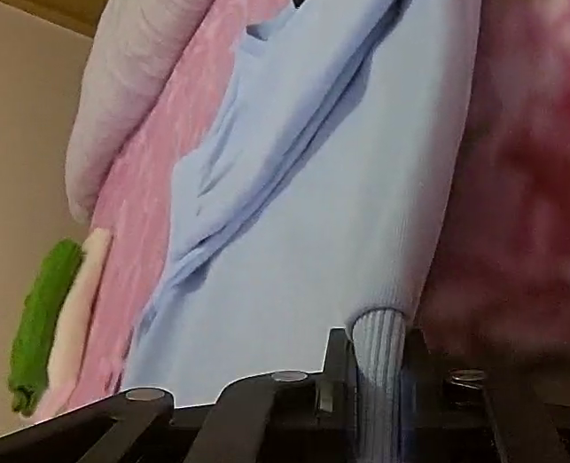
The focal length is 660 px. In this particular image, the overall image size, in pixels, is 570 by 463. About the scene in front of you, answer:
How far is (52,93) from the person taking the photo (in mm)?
2643

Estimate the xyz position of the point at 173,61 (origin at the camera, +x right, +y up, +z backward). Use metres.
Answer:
(-0.213, 0.311, -1.185)

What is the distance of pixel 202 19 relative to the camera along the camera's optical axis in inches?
43.36

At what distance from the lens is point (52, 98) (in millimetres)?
2626

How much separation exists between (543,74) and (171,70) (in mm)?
1026

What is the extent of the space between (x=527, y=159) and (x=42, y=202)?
2.39m

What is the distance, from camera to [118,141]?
1.38 m

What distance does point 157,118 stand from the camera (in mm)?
1165

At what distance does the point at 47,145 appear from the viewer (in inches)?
99.67

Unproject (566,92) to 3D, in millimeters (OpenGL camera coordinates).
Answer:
(114, 56, -245)

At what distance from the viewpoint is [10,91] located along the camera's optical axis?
8.295 ft

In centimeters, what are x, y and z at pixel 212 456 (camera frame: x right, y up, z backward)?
(-1.0, -2.8, -7.8)

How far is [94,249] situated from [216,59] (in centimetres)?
43.5

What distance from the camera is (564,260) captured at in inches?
9.40

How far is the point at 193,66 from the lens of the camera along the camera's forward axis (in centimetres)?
101.1
